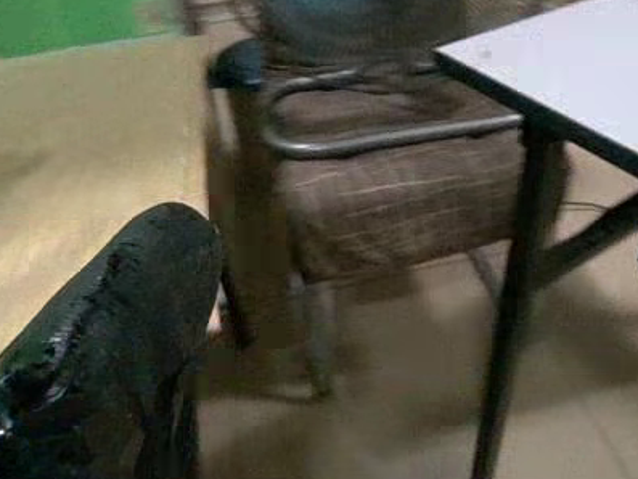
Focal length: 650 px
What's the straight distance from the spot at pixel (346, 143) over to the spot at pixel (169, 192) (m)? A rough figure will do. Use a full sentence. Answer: The distance from the spot at pixel (346, 143) to the spot at pixel (169, 192) is 0.48 m.
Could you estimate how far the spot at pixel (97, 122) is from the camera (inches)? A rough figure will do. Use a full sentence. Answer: The spot at pixel (97, 122) has a depth from the camera of 18 in.
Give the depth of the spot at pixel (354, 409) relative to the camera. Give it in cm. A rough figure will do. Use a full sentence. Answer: Relative to the camera, the spot at pixel (354, 409) sits at a depth of 104 cm.
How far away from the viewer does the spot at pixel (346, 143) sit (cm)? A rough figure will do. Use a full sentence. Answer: Relative to the camera, the spot at pixel (346, 143) sits at a depth of 84 cm.
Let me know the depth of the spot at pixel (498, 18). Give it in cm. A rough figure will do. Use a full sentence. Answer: Relative to the camera, the spot at pixel (498, 18) sits at a depth of 82 cm.
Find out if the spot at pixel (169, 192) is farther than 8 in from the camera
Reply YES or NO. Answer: YES
